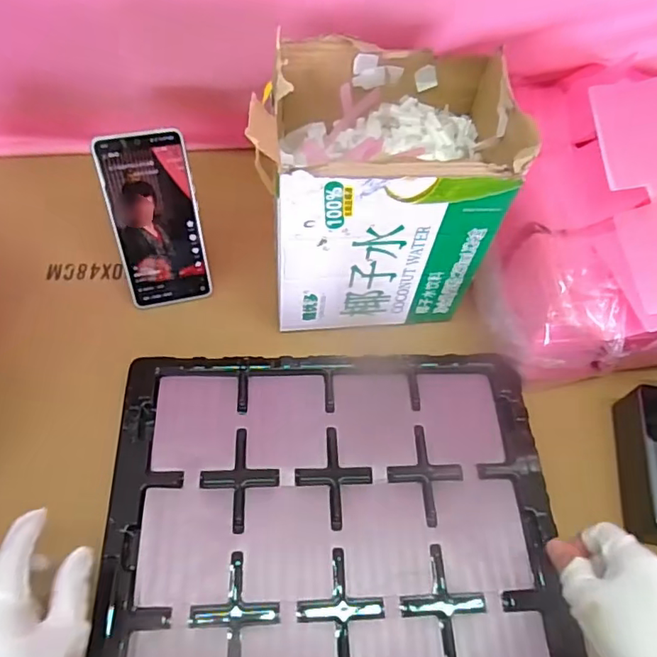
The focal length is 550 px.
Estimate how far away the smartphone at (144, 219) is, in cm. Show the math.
Edges: (134, 132), (170, 304)
Actual size parallel to the image plane: about 16.5 cm
Size in pixels = sqrt((170 - 134)^2 + (304 - 132)^2) = 176 px
Distance from the camera = focal length * actual size / size in pixels = 550 * 16.5 / 176 = 51.6 cm
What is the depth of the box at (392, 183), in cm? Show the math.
Edges: (348, 37), (348, 328)
Actual size parallel to the image plane: about 26.2 cm
Size in pixels = 328 - 37 = 291 px
Distance from the camera = focal length * actual size / size in pixels = 550 * 26.2 / 291 = 49.5 cm
